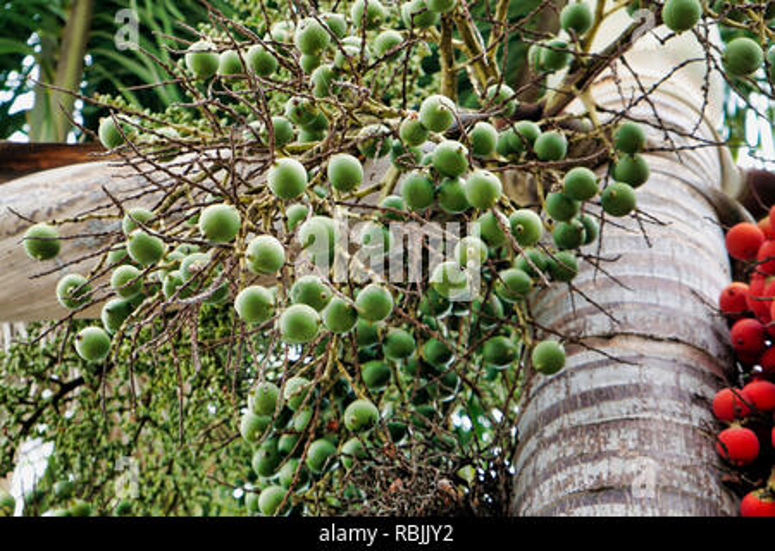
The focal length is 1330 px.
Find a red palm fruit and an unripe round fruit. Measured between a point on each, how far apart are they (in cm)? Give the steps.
Red palm fruit: at (758, 298), depth ≈ 63.4 cm
Unripe round fruit: at (319, 238), depth ≈ 54.2 cm
Gap in the image plane ≈ 20.7 cm
Depth gap = 63.4 - 54.2 = 9.2 cm
Distance = sqrt(gap in the image plane^2 + depth gap^2) = sqrt(20.7^2 + 9.2^2) = 22.7 cm
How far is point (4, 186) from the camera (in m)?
0.716
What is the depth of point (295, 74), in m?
0.606
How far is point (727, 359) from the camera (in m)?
0.684
